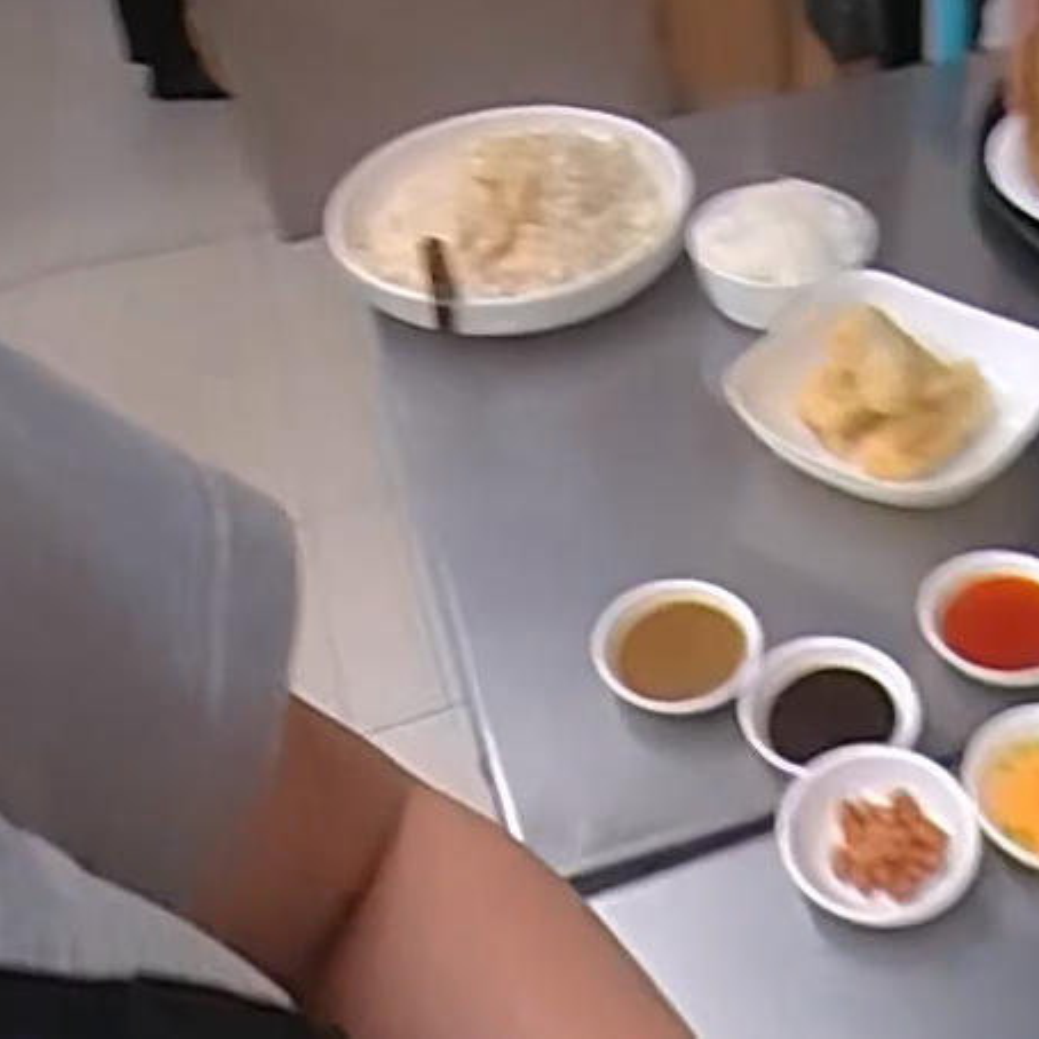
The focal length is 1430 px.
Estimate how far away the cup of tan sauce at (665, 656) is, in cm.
64.8
